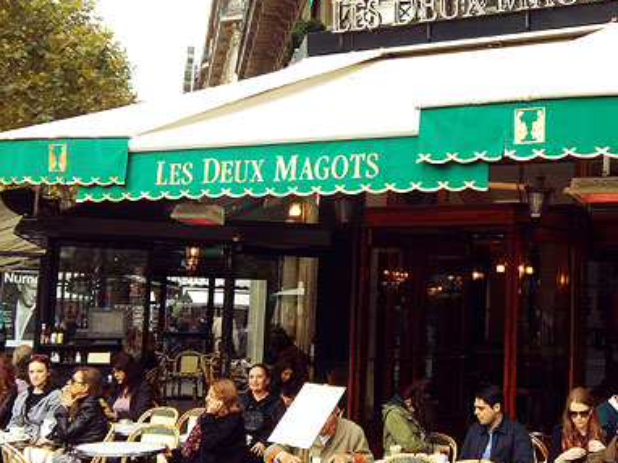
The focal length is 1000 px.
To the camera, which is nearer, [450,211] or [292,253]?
[450,211]

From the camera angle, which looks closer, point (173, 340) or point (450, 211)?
point (450, 211)

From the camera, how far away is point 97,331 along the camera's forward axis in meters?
12.2

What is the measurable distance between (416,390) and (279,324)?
7369 millimetres

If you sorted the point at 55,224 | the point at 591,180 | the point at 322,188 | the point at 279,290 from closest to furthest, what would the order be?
1. the point at 322,188
2. the point at 591,180
3. the point at 55,224
4. the point at 279,290

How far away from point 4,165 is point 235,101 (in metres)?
2.01

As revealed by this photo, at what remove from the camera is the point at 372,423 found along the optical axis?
38.7 ft

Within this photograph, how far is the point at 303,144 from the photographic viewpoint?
7.32 meters

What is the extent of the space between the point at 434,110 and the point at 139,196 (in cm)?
266

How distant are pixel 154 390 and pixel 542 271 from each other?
5432mm

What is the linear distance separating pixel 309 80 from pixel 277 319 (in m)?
6.94

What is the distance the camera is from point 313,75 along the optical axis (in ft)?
30.8

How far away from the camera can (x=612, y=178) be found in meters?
9.07

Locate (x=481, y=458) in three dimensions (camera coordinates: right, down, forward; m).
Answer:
(1.32, 1.74, 7.58)

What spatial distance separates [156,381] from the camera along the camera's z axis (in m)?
13.8

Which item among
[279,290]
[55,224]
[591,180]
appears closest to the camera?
[591,180]

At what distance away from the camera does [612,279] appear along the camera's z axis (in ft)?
34.8

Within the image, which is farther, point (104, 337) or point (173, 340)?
point (173, 340)

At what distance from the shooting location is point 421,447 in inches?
319

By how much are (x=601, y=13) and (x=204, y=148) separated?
14.6 feet

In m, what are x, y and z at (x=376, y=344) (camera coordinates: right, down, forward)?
(0.78, 1.31, 11.61)

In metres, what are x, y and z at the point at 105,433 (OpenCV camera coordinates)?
(-1.67, 1.67, 8.55)

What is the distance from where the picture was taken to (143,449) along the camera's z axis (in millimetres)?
7671
